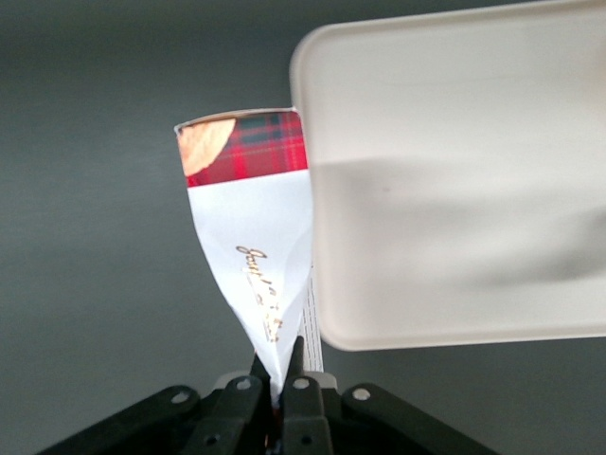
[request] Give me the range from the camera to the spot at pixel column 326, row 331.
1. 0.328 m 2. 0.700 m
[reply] 1
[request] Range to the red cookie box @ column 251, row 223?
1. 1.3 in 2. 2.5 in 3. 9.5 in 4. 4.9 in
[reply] 4
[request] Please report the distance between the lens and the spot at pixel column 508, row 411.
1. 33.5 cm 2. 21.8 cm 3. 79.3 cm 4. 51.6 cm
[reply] 1
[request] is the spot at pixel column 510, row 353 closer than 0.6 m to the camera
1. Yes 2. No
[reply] 1
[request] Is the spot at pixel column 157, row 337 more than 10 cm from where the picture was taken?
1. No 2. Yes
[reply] 2
